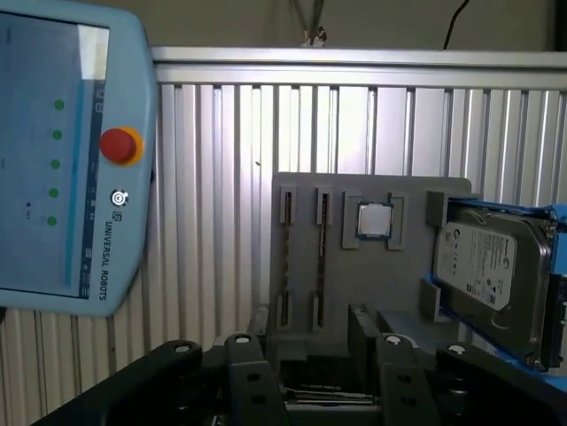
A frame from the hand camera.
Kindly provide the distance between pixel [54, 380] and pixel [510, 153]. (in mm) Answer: Approx. 556 mm
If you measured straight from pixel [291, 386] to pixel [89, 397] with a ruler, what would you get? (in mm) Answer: Approx. 258 mm
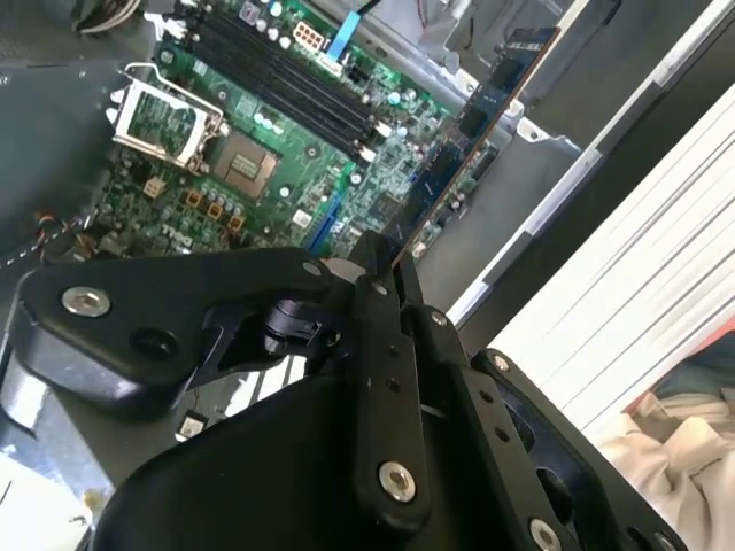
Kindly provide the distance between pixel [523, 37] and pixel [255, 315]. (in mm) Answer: Approx. 117 mm
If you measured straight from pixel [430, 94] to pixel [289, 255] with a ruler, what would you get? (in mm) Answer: Approx. 261 mm
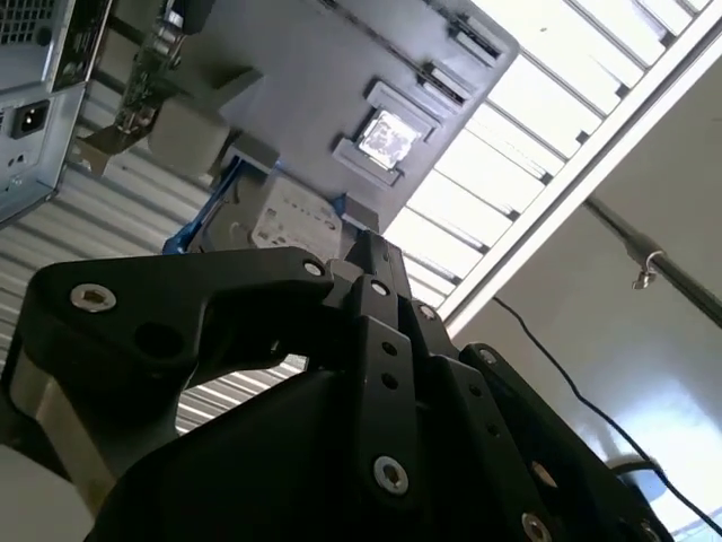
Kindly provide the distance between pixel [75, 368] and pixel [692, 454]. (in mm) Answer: Approx. 2362 mm
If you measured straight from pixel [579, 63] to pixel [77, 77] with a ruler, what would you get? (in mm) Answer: Approx. 352 mm
